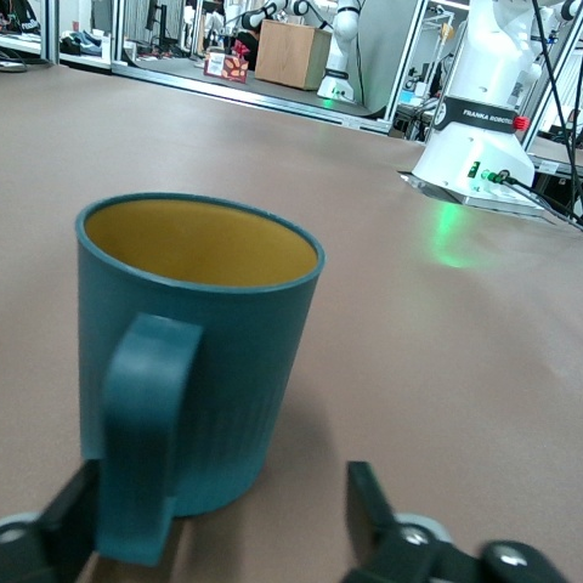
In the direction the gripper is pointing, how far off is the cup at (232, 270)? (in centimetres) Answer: about 3.4 cm
